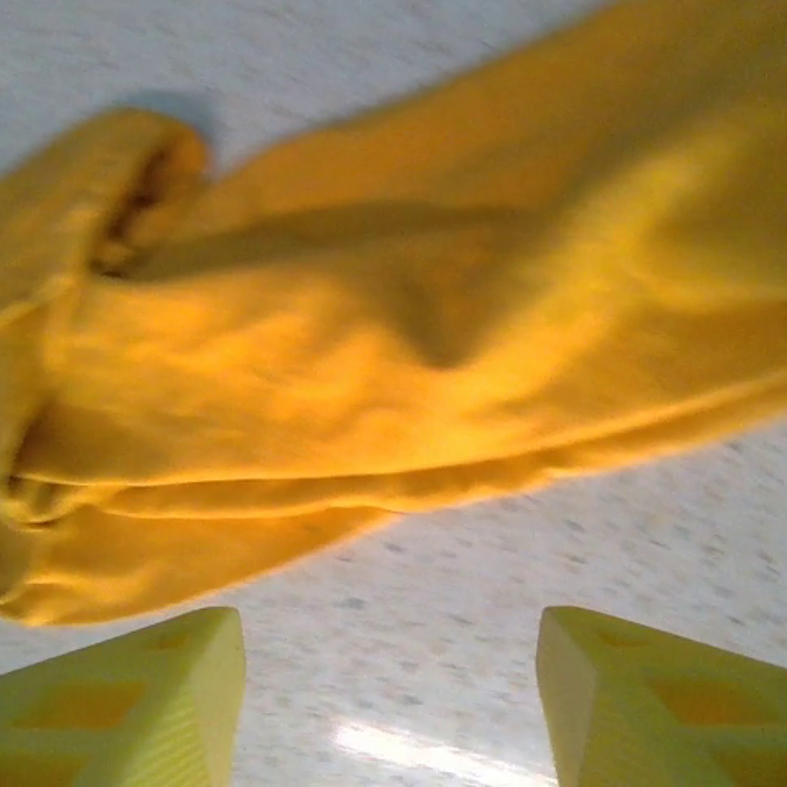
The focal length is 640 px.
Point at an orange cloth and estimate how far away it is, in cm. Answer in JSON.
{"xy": [609, 250], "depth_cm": 17.1}
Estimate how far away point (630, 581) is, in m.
0.197
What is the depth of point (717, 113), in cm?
15.7
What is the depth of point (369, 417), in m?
0.204
